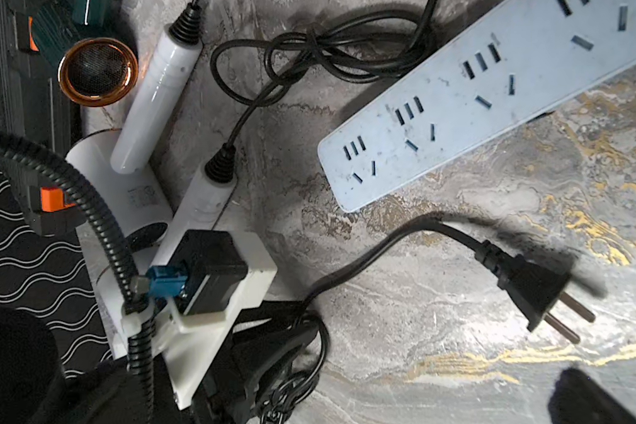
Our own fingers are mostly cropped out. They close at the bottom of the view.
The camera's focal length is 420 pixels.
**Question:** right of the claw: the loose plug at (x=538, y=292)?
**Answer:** Yes

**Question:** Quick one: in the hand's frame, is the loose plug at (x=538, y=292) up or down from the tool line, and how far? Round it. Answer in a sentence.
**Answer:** The up/down offset of the loose plug at (x=538, y=292) from the tool axis, in gripper coordinates, is 0.05 m down.

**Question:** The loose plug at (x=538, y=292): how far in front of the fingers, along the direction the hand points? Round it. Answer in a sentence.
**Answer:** Measured along the approach axis, the fingertips are short of the loose plug at (x=538, y=292) by 0.09 m.

